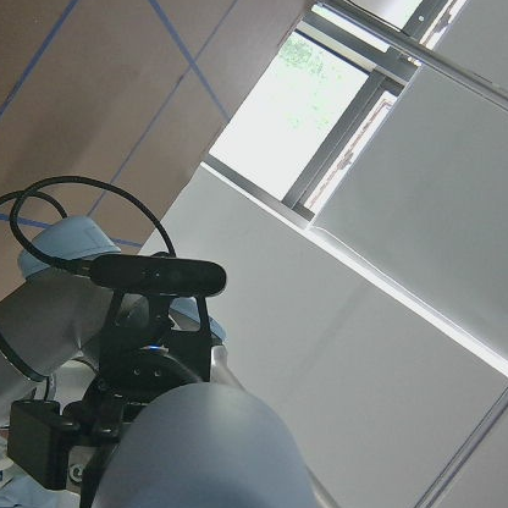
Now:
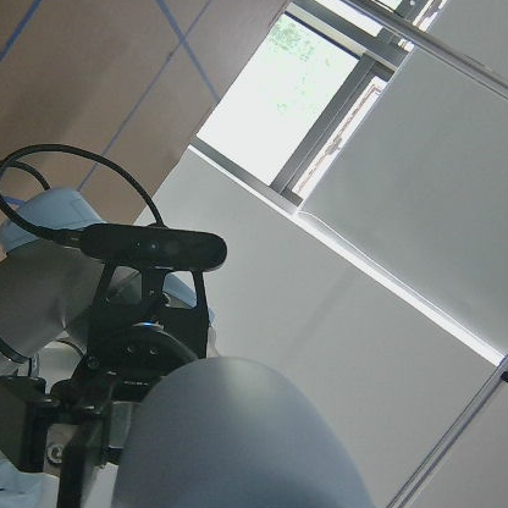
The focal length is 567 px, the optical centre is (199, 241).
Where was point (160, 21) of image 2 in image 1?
[171, 46]
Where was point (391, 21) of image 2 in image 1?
[398, 40]
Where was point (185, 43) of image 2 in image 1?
[194, 66]
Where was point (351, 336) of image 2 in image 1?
[364, 351]
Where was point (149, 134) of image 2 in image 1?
[161, 155]
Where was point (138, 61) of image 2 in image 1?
[150, 85]
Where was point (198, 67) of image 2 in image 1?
[208, 89]
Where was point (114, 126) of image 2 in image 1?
[126, 148]
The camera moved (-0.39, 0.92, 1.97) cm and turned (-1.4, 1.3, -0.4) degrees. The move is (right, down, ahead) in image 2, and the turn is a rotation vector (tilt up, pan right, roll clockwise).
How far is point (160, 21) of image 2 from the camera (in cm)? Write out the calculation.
Same point in image 1: (171, 46)
Lens distortion: small
With the camera's turn undone = (171, 46) rotated by (1.4, -1.3, 0.4) degrees = (159, 30)
Parallax in y = 30 - 21 = 9 px, too small to triangulate
Depth by eye: about 95.3 cm
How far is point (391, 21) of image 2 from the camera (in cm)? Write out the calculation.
Same point in image 1: (398, 40)
Lens distortion: small
With the camera's turn undone = (398, 40) rotated by (1.4, -1.3, 0.4) degrees = (387, 27)
Parallax in y = 27 - 21 = 6 px, too small to triangulate
Depth by eye: about 137.2 cm
